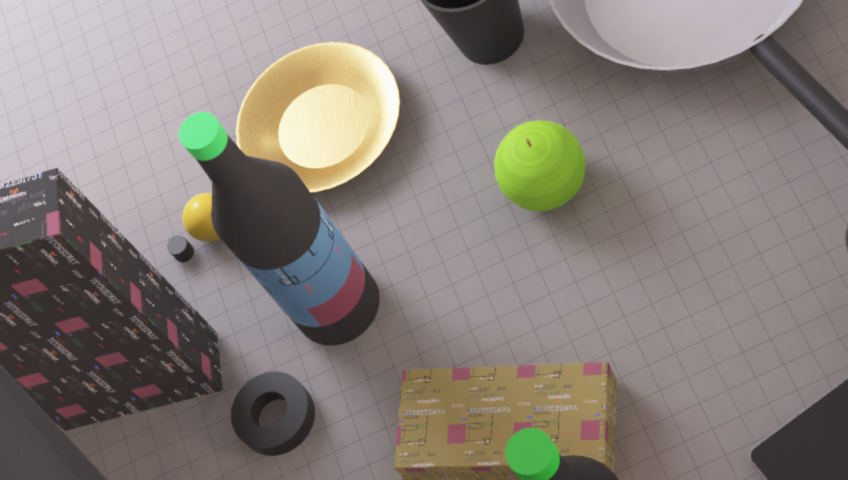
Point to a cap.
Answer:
(180, 248)

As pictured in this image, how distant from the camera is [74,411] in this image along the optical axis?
4.953ft

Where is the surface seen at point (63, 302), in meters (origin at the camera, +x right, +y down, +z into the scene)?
(-0.270, 0.047, 1.343)

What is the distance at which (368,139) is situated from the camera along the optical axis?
1576 millimetres

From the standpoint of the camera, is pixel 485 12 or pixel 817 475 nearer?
pixel 817 475

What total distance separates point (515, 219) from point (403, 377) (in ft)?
0.58

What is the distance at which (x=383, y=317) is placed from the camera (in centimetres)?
150.2

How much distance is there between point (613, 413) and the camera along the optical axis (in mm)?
1393

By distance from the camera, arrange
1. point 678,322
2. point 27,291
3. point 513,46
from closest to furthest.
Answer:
1. point 27,291
2. point 678,322
3. point 513,46

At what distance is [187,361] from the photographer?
1.46 m

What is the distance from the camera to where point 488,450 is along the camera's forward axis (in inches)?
54.32

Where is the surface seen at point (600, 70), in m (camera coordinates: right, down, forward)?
(0.152, -0.146, 1.548)

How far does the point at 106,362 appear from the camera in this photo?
1439mm

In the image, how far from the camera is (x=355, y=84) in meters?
1.61

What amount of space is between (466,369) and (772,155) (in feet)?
1.01

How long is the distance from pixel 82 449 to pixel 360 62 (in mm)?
418

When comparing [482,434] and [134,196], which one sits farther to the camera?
[134,196]

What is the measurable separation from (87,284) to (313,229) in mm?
175

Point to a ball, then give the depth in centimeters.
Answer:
(200, 218), 155.0 centimeters
